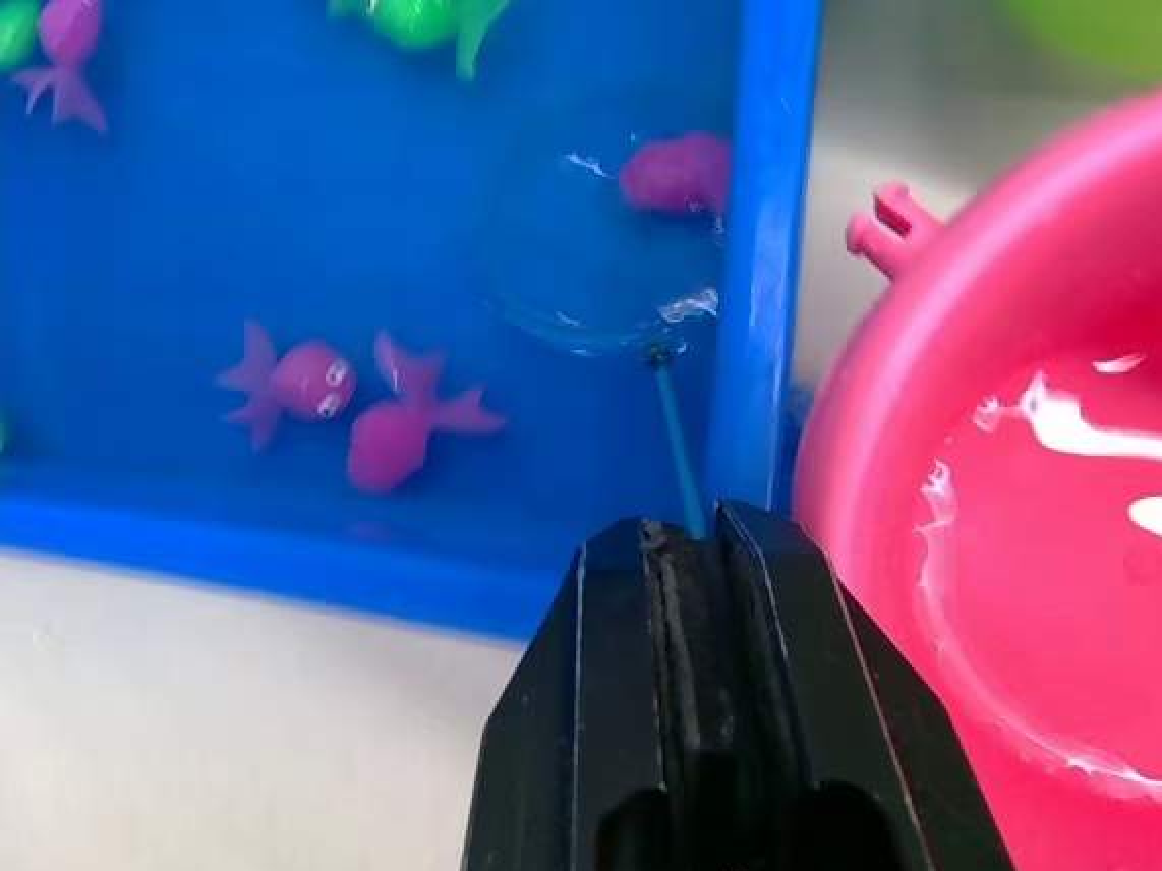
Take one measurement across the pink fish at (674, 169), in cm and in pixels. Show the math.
True size ~ 1.6 cm
Opposite edges: (669, 212), (679, 137)
Apparent size = sqrt((679 - 669)**2 + (212 - 137)**2) = 76 px
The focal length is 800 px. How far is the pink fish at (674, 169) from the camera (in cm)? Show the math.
Depth = focal length * true size / apparent size = 800 * 1.6 / 76 = 16.8 cm
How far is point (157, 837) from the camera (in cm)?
22.3
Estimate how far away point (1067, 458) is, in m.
0.141
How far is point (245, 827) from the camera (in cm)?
21.5
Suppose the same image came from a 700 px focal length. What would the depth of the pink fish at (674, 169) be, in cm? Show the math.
Depth = focal length * true size / apparent size = 700 * 1.6 / 76 = 14.7 cm
